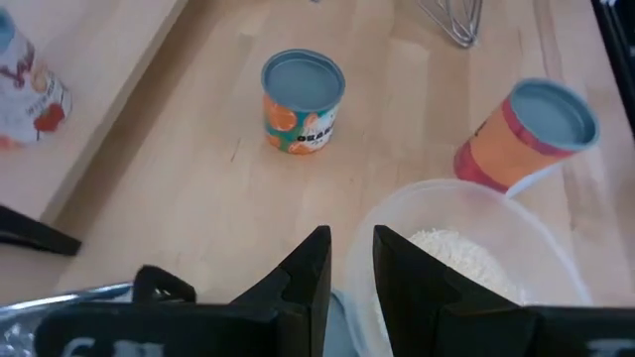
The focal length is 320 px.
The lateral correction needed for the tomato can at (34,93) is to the left.
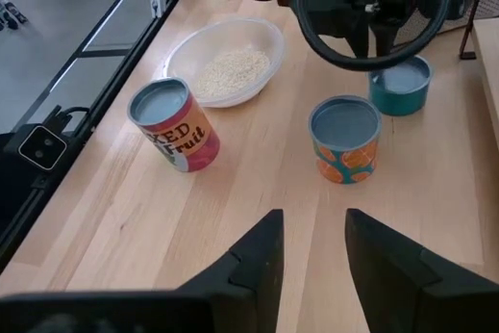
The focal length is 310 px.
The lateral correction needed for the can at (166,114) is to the left.
